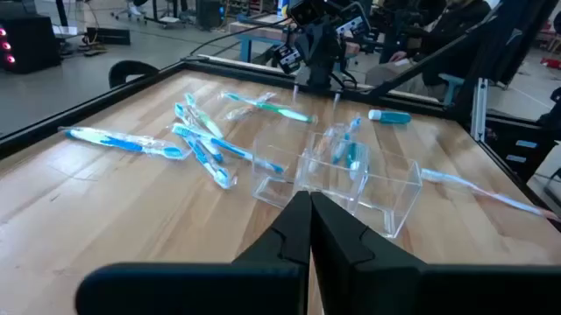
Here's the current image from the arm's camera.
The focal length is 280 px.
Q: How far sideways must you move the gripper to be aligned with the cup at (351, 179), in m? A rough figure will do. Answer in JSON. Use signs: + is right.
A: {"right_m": 0.09}
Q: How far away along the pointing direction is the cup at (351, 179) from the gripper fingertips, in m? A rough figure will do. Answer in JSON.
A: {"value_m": 0.28}
